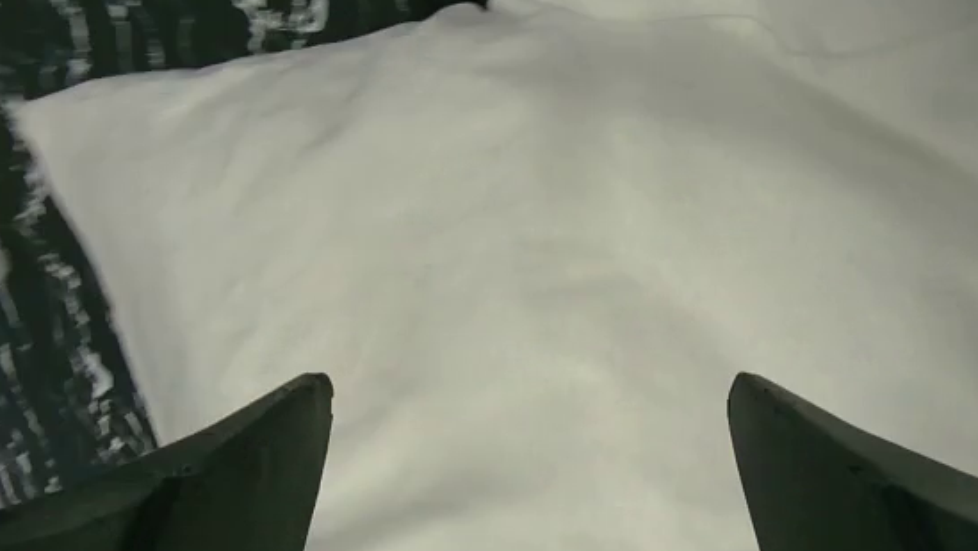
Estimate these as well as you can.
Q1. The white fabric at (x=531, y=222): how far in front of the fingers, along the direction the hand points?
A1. 174 millimeters

